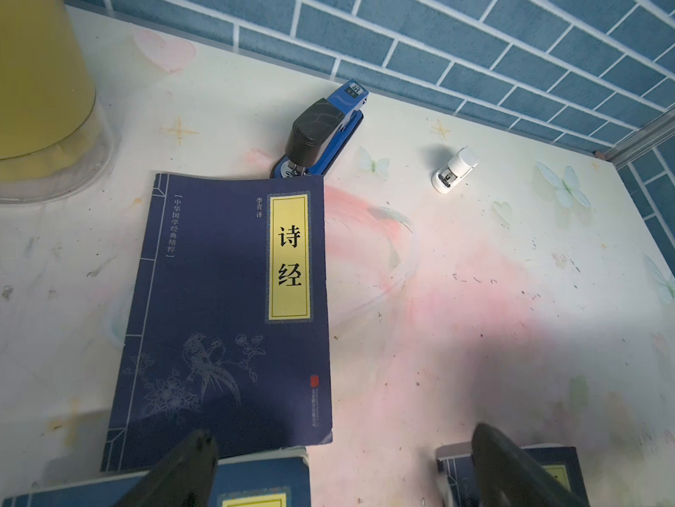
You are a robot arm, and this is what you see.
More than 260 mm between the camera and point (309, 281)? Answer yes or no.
no
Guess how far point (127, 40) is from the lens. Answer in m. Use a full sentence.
Relative to the camera, point (127, 40) sits at a depth of 0.277 m.
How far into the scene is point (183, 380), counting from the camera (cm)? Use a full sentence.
Relative to the camera, point (183, 380) sits at a depth of 17.5 cm.
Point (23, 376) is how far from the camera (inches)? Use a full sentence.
Point (23, 376) has a depth from the camera of 6.3 in.
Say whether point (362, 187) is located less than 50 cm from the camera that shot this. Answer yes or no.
yes
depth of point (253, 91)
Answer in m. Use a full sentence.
The estimated depth of point (253, 91) from the camera is 0.305 m.
